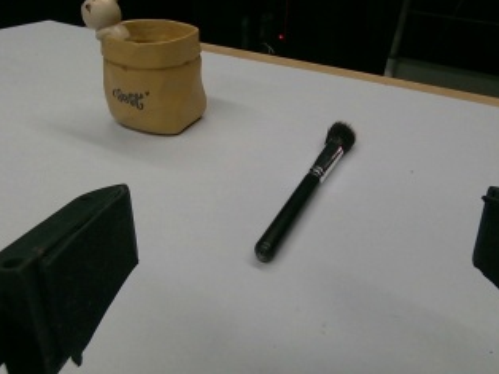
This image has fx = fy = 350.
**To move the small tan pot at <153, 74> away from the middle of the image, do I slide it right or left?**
left

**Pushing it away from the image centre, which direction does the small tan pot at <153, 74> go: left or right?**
left

